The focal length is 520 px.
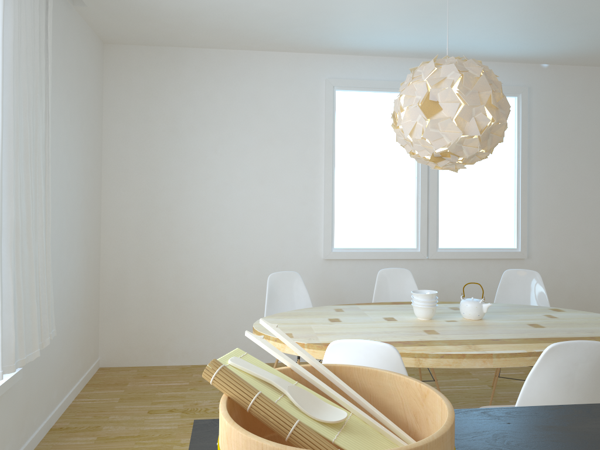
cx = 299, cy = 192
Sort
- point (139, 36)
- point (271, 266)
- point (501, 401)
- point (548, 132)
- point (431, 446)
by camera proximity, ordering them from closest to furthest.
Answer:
point (431, 446), point (501, 401), point (139, 36), point (271, 266), point (548, 132)

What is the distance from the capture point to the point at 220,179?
4.45 metres

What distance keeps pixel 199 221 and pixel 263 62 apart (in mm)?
1482

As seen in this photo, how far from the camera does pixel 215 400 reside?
3635 millimetres

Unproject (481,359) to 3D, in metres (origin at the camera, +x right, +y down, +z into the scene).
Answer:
(0.82, 0.76, 2.35)

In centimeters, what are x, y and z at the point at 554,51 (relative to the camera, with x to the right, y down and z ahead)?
(218, -120, 443)

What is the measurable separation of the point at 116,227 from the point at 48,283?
4.79 feet

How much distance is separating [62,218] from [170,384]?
1515 mm

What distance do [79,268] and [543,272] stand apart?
13.1 feet

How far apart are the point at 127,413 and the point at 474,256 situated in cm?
311

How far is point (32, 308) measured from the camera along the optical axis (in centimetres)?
253

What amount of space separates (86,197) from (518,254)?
3725mm

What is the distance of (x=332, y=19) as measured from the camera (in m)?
3.69

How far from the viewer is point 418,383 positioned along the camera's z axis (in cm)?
93

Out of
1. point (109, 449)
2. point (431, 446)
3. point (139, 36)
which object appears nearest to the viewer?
point (431, 446)

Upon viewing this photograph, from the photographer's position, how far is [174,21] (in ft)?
12.4

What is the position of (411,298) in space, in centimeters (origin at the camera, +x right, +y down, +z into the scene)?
(84, 80, 390)

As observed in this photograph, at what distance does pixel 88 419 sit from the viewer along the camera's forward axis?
3295mm

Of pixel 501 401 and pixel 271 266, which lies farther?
pixel 271 266

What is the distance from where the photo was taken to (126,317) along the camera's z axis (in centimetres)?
434

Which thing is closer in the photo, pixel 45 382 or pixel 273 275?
pixel 45 382

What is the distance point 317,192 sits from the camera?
4552 mm

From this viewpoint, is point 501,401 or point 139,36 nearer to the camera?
point 501,401
